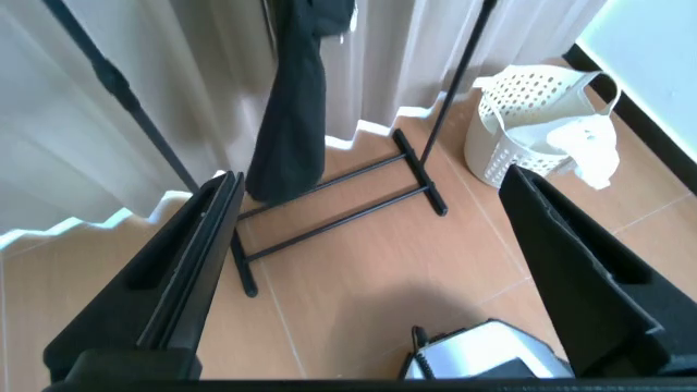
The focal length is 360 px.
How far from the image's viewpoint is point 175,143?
3.670 feet

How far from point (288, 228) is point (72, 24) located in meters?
0.962

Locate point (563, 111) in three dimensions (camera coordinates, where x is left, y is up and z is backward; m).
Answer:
(-0.823, 0.320, -1.325)

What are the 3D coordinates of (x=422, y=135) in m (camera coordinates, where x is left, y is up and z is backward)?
(-0.332, 0.264, -1.534)

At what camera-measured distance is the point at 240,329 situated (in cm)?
118.0

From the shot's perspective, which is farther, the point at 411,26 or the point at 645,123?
the point at 645,123

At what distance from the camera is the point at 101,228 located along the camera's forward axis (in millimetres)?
1334

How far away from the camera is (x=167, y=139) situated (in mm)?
1089

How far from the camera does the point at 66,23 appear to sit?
0.444m

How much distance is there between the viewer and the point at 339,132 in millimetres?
1445

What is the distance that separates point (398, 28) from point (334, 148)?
0.559 m

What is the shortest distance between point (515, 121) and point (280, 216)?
1.054 metres

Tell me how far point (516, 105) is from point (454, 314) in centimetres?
87.3

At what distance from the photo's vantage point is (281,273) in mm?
1268

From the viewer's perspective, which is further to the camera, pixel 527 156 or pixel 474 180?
pixel 474 180

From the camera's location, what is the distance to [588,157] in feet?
3.598

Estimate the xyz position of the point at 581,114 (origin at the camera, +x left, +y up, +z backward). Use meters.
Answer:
(-0.845, 0.293, -1.259)

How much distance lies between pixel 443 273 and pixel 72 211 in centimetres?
131.4

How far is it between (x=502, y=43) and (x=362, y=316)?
1.165m

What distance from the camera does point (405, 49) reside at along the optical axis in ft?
3.786
